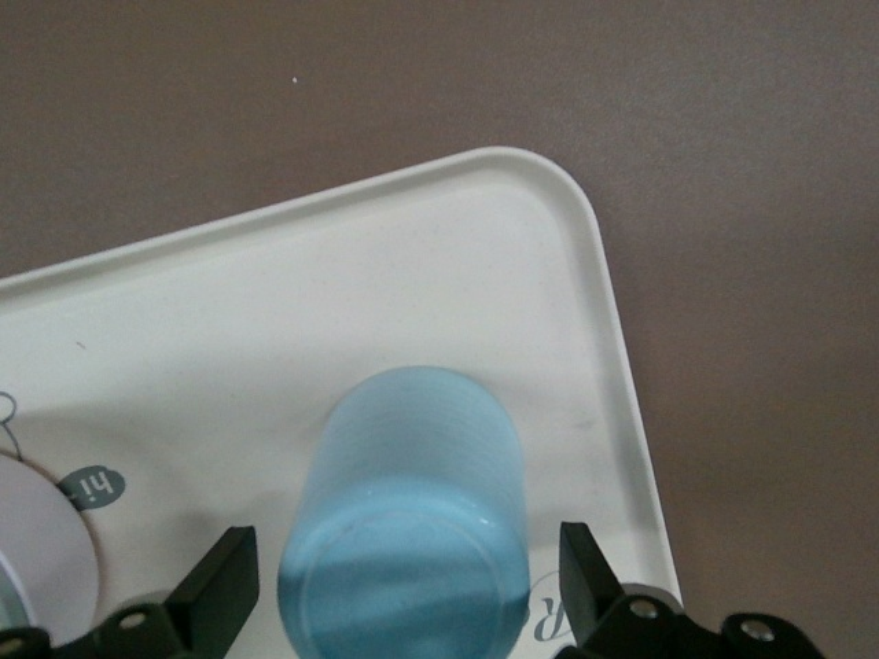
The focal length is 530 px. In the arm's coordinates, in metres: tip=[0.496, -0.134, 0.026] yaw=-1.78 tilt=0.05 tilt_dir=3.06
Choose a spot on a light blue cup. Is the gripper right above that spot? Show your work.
Light blue cup: at (404, 562)
Spot straight below the gripper: (410, 536)
Error right in the image: about 0.002 m
Error up in the image: about 0.021 m (measured in the arm's xy plane; from this camera angle, the point appears below the landing spot)
Image right, in the arm's axes = (cos(yaw), sin(yaw)) = (cos(-1.78), sin(-1.78)) = (-0.208, -0.978)
Image up, in the arm's axes = (-sin(yaw), cos(yaw)) = (0.978, -0.208)
Move = error right * image right + error up * image up = 0.002 * (-0.208, -0.978) + 0.021 * (0.978, -0.208) = (0.020, -0.006) m
Goal = tip + move = (0.496, -0.134) + (0.020, -0.006) = (0.516, -0.140) m
Length of the move = sqrt(0.020^2 + (-0.006)^2) = 0.021 m
Lined up (within 0.02 m)? 0.021 >= 0.02, so no
